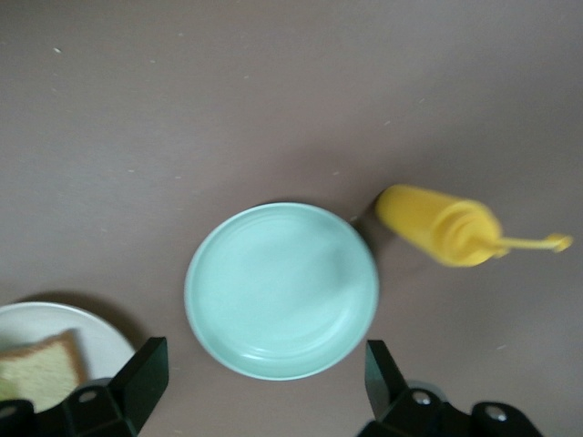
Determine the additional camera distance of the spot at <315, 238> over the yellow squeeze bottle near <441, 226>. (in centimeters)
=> 12.9 cm.
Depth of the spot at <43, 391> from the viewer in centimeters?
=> 36.7 cm.
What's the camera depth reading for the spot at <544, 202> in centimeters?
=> 39.8 cm.
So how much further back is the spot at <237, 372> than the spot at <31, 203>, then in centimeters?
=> 5.7 cm.
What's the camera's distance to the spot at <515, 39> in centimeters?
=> 35.9 cm.
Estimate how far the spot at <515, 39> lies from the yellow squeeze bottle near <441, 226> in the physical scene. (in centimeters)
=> 25.3 cm.
